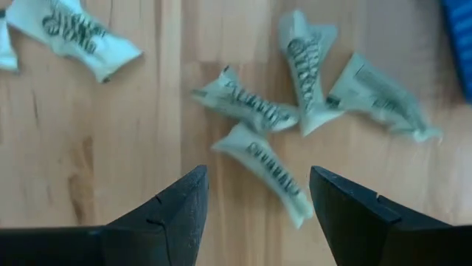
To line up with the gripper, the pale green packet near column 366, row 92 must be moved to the left in this image.
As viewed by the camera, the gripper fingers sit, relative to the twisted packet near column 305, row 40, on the left.
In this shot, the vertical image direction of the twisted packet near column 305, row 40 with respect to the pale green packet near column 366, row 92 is up.
